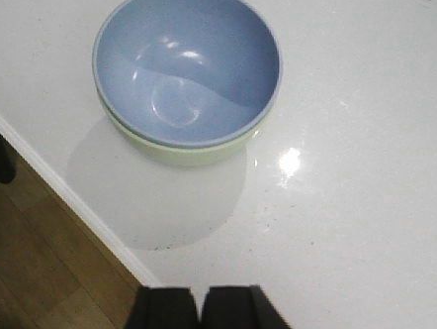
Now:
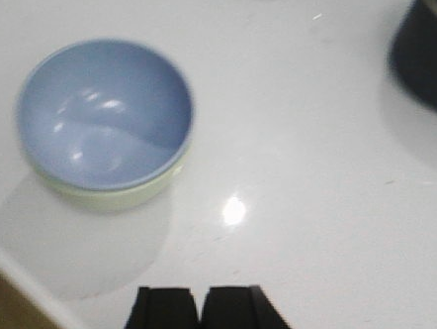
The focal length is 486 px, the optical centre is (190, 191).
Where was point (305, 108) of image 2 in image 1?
[399, 69]
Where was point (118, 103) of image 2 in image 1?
[198, 54]
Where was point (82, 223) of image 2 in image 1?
[154, 176]
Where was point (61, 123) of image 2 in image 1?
[139, 70]
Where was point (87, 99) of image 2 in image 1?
[166, 47]
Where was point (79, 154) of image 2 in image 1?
[155, 104]
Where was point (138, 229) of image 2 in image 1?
[209, 188]
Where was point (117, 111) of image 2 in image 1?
[197, 63]
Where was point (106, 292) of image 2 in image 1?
[173, 249]
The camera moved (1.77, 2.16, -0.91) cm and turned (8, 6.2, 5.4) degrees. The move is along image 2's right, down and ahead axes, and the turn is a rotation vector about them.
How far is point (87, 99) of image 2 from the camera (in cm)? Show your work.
Same point in image 1: (166, 47)
Lens distortion: small
Without the rotation = (166, 47) rotated by (-8, -6.2, -5.4) degrees = (104, 122)
Shift in y = 122 - 99 = 23 px
Pixels from centre = 122 - 191 = -69 px
Depth = (focal length * move down - pixels from centre * move ahead) / shift = (486 * 2.16 - (-69) * (-0.91)) / 23 = (1049.76 - 62.79) / 23 = 986.97 / 23 = 42.9 cm
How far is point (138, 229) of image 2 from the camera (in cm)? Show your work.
Same point in image 1: (209, 188)
Lens distortion: small
Without the rotation = (209, 188) rotated by (-8, -6.2, -5.4) degrees = (159, 257)
Shift in y = 257 - 229 = 28 px
Pixels from centre = 257 - 191 = 66 px
Depth = (focal length * move down - pixels from centre * move ahead) / shift = (486 * 2.16 - 66 * (-0.91)) / 28 = (1049.76 - (-60.06)) / 28 = 1109.82 / 28 = 39.6 cm
